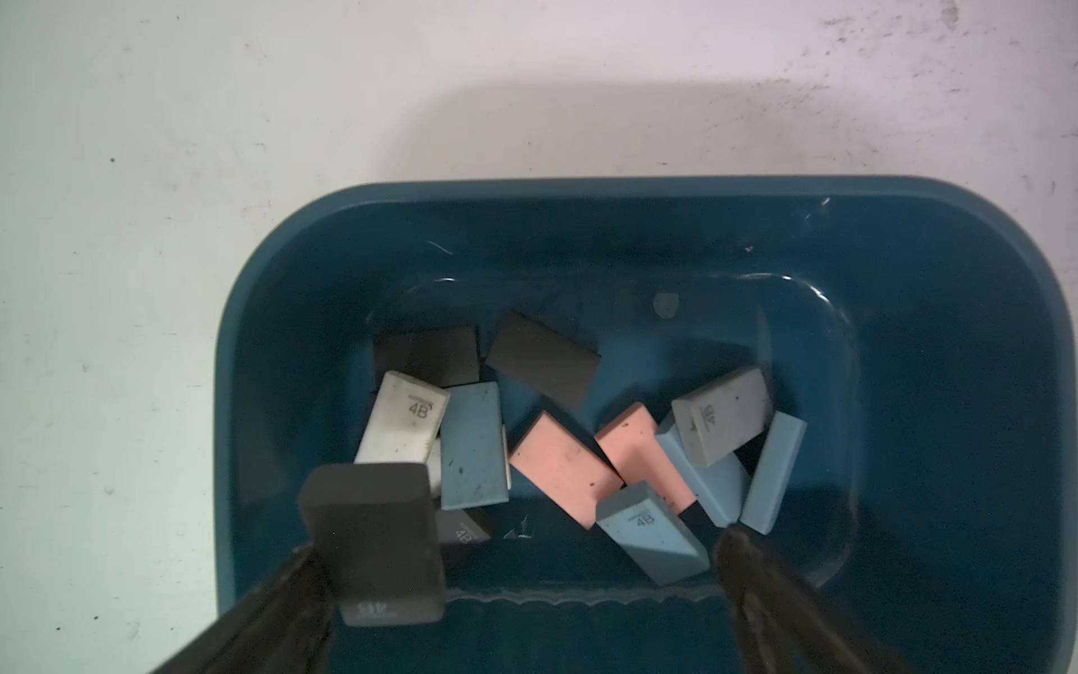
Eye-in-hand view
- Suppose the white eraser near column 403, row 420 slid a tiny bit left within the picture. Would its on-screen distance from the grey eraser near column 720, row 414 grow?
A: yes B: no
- A
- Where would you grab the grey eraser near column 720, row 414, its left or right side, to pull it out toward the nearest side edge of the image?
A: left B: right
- B
